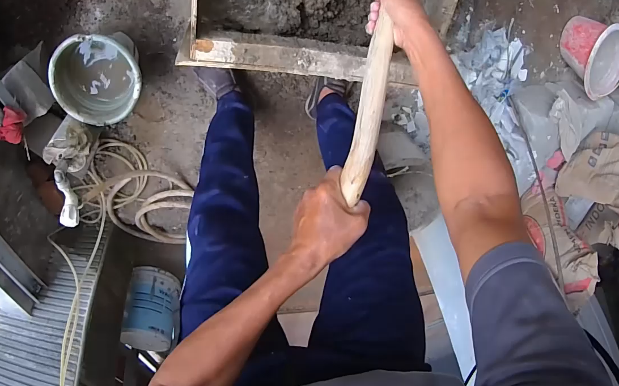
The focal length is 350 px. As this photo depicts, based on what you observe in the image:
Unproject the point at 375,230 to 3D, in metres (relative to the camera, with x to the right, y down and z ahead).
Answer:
(0.112, 0.066, 0.586)

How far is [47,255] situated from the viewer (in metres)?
1.021

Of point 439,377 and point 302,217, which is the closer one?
point 439,377

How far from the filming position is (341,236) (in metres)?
0.408

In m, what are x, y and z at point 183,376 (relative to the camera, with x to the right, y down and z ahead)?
(-0.133, 0.210, 0.333)

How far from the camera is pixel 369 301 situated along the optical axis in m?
0.522

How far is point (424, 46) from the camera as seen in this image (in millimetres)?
411

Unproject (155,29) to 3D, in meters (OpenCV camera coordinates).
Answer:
(-0.390, -0.414, 0.754)

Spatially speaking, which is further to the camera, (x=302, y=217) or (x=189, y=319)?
(x=189, y=319)

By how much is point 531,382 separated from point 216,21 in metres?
0.734

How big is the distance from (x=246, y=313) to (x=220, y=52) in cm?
42.5

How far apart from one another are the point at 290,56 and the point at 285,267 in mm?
374

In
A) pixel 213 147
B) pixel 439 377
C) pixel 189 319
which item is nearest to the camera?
pixel 439 377

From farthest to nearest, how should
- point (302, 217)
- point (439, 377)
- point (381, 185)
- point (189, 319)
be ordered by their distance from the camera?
point (381, 185) > point (189, 319) > point (302, 217) > point (439, 377)

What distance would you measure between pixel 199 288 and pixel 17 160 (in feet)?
2.937

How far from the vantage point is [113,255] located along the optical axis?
1172mm

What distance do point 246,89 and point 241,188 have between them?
357 mm

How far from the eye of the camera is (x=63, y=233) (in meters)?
1.095

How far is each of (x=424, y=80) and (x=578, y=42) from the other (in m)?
0.884

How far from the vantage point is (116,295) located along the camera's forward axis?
1133mm

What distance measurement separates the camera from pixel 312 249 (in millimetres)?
401

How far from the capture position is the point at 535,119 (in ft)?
2.951
